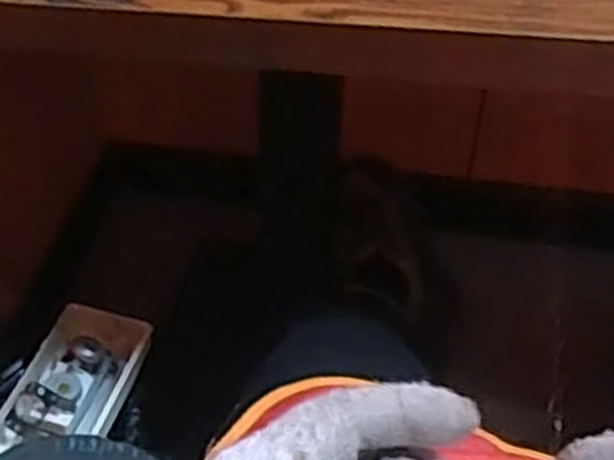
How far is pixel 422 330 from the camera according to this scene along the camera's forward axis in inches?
45.76

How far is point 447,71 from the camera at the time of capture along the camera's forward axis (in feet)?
4.323

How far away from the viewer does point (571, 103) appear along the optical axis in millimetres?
1273

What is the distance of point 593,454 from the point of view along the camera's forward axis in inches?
13.39

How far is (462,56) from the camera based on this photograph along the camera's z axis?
1296mm

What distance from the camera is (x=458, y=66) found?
4.272 ft

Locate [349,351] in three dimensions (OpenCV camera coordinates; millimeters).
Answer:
(31, 103, 798)

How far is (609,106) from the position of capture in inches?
48.84

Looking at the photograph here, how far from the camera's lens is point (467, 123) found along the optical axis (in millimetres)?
1368

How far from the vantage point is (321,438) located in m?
0.326
